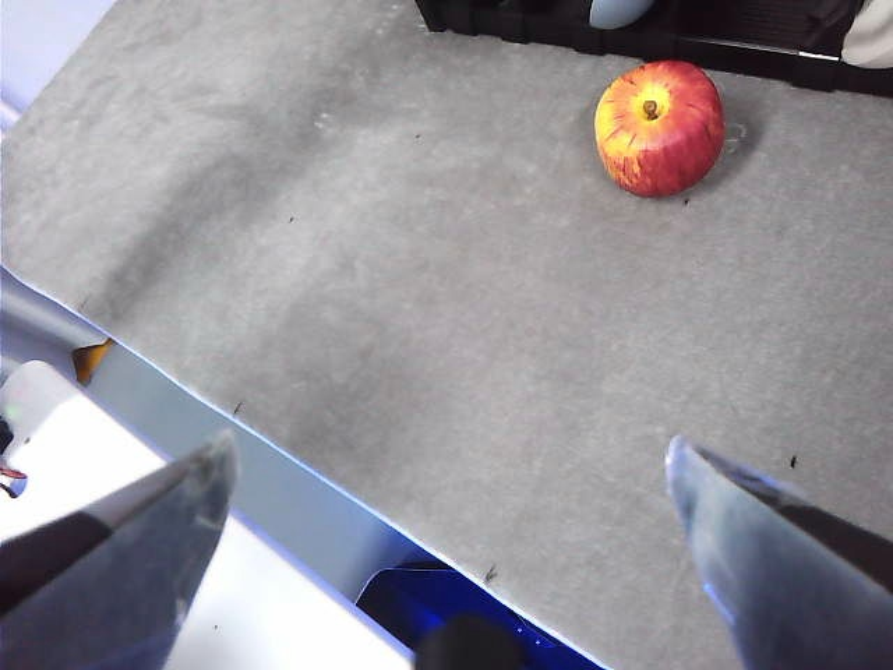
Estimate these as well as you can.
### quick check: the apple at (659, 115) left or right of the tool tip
right

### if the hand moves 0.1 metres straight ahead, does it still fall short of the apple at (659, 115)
yes

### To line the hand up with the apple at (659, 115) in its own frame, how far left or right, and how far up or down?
0.111 metres right, 0.059 metres up

